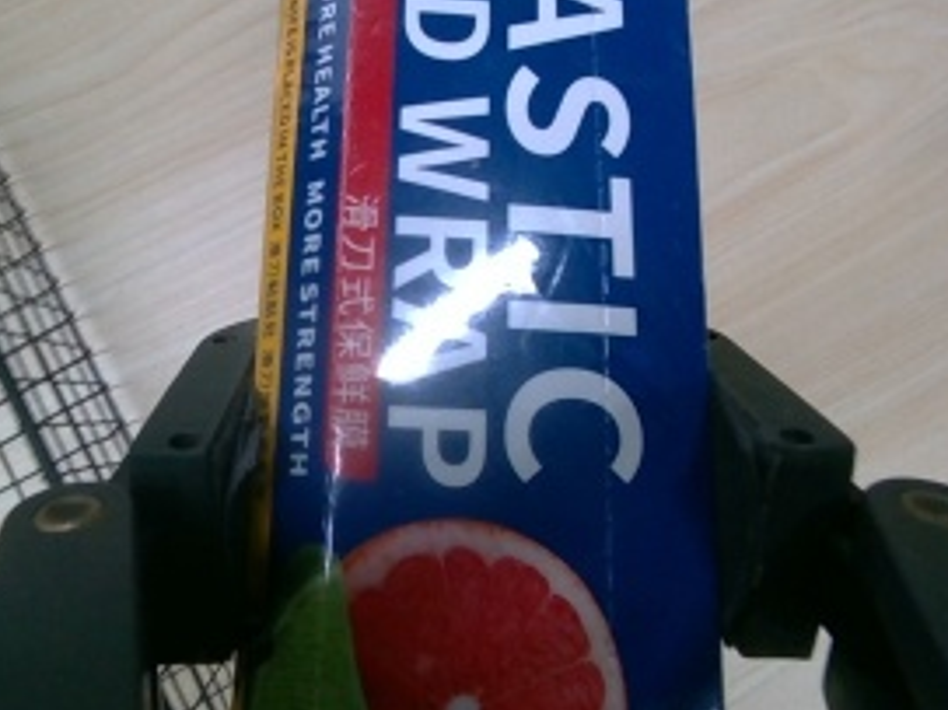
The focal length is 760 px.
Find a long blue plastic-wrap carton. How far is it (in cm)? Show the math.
Pixel: (501, 257)
Opposite edges: (264, 325), (704, 325)
Size in pixels = 704 - 264 = 440 px
True size ≈ 4.9 cm
Depth = focal length * true size / size in pixels = 760 * 4.9 / 440 = 8.5 cm
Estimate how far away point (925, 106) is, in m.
0.27
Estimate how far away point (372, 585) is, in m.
0.07
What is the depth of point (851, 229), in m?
0.26
